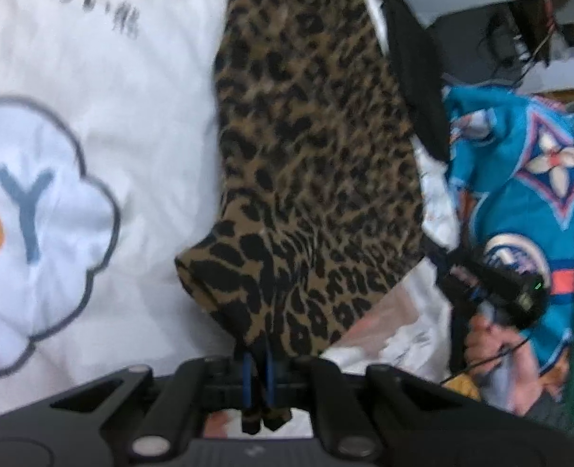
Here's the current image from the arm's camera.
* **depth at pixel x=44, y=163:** 127mm
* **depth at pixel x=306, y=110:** 264mm
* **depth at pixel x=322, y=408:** 71mm
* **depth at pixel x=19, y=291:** 114mm
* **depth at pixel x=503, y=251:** 507mm
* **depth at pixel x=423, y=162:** 506mm
